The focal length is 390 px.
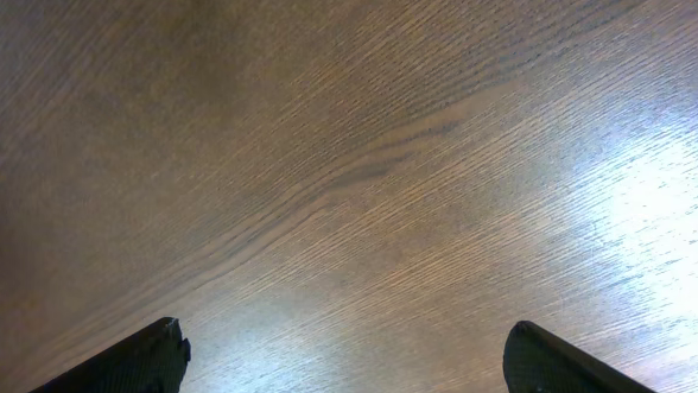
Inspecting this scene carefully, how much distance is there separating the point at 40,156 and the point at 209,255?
154 millimetres

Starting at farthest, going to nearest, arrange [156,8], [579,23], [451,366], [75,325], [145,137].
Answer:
[75,325] → [451,366] → [145,137] → [156,8] → [579,23]

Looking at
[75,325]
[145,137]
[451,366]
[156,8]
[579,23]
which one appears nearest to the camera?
[579,23]

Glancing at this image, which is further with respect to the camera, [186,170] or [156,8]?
[186,170]

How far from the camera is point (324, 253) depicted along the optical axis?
286 mm

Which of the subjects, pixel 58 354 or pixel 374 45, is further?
pixel 58 354

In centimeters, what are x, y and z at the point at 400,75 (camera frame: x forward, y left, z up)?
(23.3, -3.1, 7.3)

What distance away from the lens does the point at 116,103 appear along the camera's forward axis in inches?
10.65

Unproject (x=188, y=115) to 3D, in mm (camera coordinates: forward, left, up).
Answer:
(265, 111, 56)

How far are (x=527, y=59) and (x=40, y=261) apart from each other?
0.419 meters

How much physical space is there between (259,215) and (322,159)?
0.066 metres

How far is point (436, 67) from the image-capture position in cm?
22.9

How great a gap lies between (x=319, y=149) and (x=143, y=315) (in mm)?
230

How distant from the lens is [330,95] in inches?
9.63

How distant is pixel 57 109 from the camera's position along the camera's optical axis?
0.281m

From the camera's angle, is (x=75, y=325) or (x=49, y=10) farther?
(x=75, y=325)

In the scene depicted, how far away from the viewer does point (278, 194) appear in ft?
0.902

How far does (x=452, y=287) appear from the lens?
0.280 m

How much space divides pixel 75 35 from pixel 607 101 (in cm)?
34.1

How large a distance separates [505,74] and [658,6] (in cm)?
7.9

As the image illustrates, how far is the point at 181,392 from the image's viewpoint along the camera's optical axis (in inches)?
14.58

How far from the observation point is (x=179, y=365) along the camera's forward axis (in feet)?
0.305

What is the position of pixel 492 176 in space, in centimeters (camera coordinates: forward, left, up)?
(24.6, -9.1, 1.3)
